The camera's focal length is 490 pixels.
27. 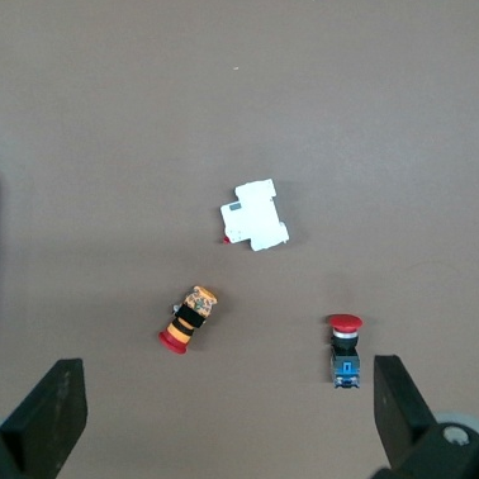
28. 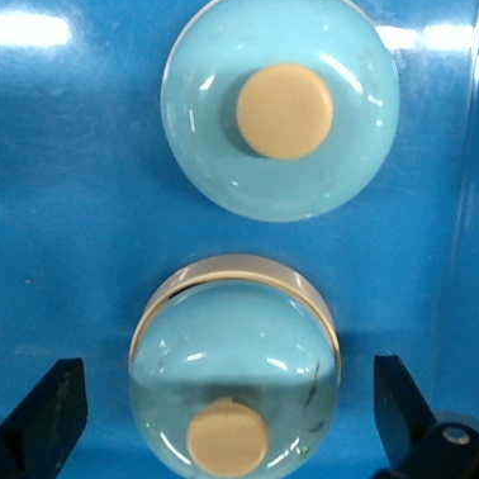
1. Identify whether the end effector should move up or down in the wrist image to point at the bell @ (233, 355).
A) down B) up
B) up
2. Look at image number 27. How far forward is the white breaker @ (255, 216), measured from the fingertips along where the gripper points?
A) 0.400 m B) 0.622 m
A) 0.400 m
